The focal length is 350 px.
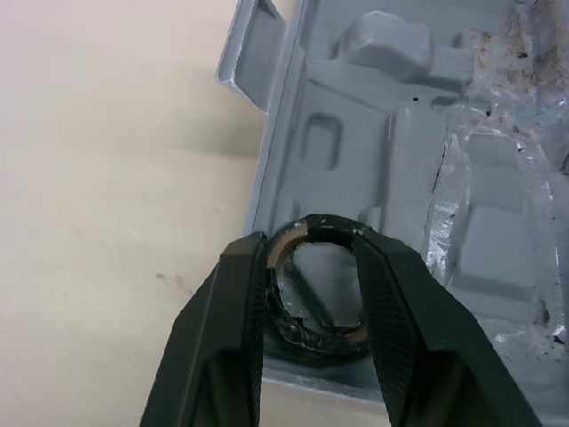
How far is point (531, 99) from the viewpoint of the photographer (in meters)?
0.144

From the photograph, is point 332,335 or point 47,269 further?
point 47,269

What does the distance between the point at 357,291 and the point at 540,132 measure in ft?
0.343

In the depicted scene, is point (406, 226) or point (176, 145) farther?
point (176, 145)

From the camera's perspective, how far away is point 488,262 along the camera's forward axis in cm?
12.4

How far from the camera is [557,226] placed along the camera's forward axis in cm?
12.6

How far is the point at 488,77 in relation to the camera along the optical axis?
0.148m

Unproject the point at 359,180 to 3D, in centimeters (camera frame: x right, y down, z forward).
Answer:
(2.8, -1.3, 13.0)

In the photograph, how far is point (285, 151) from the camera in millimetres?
129

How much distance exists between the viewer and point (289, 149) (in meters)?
0.132

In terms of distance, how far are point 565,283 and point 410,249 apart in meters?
0.082

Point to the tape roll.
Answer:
(324,226)

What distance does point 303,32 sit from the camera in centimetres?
14.1

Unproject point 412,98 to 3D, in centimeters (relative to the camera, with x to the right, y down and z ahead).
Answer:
(5.2, -4.8, 14.1)

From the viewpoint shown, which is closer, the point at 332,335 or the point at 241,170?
the point at 332,335

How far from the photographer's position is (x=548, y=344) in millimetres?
117

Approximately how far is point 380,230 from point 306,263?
0.028 m

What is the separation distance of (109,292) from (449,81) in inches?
6.21
